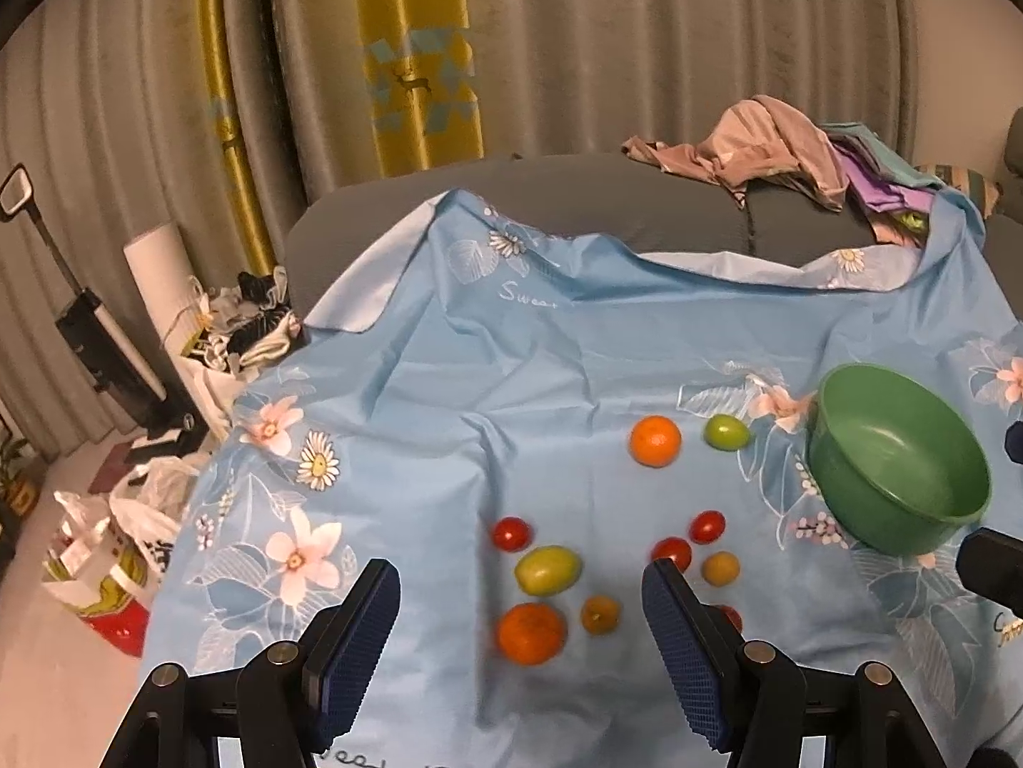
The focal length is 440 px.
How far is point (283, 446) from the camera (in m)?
0.439
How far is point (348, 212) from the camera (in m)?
0.600
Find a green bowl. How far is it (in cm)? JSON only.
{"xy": [897, 465], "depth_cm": 34.4}
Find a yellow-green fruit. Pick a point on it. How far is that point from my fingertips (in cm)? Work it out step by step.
Where the fingertips would meet: at (524, 565), depth ≈ 13.1 cm
Yellow-green fruit: at (545, 571), depth ≈ 29.6 cm
Forward = object depth − fingertip depth = 29.6 − 13.1 = 16.5 cm
Right of the fingertips ≈ 1.4 cm
Down from the fingertips ≈ 4.9 cm
Straight-line distance = √(forward² + right² + down²) = √(16.5² + 1.4² + 4.9²) = 17.3 cm
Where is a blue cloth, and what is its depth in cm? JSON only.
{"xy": [477, 375], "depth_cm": 50.0}
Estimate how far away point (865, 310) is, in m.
0.494
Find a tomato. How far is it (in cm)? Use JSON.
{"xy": [512, 533], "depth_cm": 33.1}
